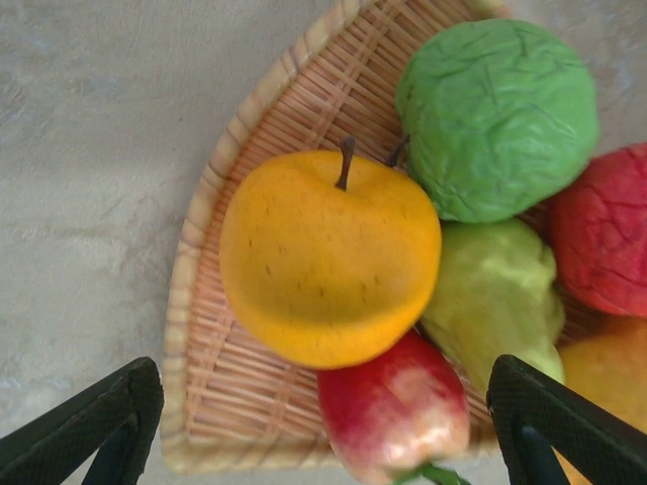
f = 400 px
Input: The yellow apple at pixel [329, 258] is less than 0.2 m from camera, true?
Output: yep
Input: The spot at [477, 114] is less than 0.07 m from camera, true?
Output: nope
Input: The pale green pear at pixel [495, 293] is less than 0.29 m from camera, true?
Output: yep
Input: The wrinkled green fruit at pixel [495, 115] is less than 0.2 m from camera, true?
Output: yep
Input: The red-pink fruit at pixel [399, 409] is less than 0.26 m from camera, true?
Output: yep
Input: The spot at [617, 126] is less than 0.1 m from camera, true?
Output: nope
